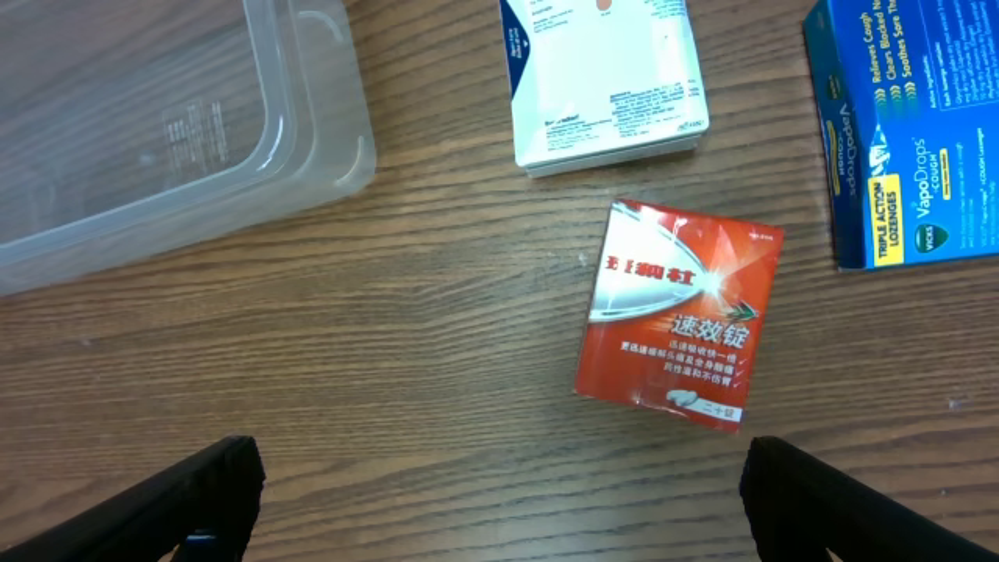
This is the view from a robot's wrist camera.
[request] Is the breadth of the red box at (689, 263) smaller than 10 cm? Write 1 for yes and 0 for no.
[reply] 1
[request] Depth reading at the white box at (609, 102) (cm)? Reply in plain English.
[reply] About 20.9 cm.
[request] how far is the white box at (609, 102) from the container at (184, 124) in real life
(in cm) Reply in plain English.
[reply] Around 25.4 cm, point to point.
